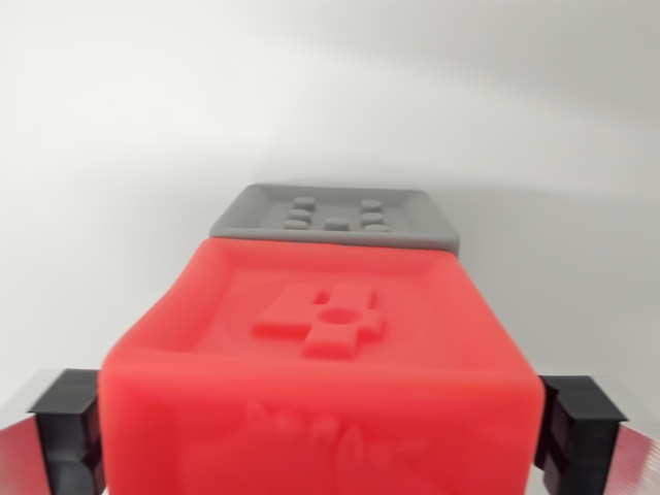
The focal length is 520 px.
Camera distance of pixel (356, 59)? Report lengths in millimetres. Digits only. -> 150
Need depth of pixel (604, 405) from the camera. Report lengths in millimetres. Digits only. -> 93
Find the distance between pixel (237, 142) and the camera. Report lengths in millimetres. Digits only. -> 158
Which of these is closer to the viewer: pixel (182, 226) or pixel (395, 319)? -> pixel (395, 319)
